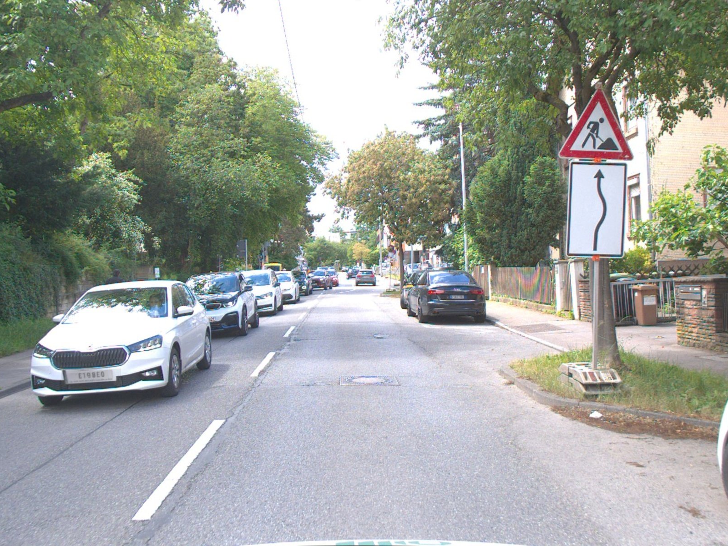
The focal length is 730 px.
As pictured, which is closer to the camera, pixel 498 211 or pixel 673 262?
pixel 673 262

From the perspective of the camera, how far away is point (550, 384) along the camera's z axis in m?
8.60

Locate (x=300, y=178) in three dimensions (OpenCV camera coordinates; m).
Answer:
(-4.69, -6.68, 54.39)

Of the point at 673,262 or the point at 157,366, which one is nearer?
the point at 157,366

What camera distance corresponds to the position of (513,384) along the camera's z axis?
9473mm

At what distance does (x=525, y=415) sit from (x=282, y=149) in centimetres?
4568

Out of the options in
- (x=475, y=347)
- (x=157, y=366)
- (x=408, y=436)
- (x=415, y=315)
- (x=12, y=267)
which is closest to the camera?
(x=408, y=436)

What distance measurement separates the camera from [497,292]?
97.2ft

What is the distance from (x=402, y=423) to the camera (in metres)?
7.43

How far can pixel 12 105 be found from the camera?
62.5ft

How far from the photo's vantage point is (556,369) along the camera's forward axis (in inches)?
373

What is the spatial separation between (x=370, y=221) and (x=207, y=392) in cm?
3521

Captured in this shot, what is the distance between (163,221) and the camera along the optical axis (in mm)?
37226

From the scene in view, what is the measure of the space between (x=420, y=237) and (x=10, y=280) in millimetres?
27240

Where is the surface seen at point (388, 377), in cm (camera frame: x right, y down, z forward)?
(35, 141, 1038)

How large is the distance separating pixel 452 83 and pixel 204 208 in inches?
1248

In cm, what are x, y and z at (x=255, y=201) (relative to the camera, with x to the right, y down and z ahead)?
(-675, -419, 4536)

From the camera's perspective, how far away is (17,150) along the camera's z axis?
2330 centimetres

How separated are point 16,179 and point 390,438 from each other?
64.9 ft

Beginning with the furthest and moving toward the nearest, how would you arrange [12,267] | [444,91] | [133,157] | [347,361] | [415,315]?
[133,157] → [415,315] → [12,267] → [347,361] → [444,91]

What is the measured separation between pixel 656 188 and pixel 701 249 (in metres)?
2.11

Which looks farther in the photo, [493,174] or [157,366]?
[493,174]

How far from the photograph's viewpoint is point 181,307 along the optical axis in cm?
1001
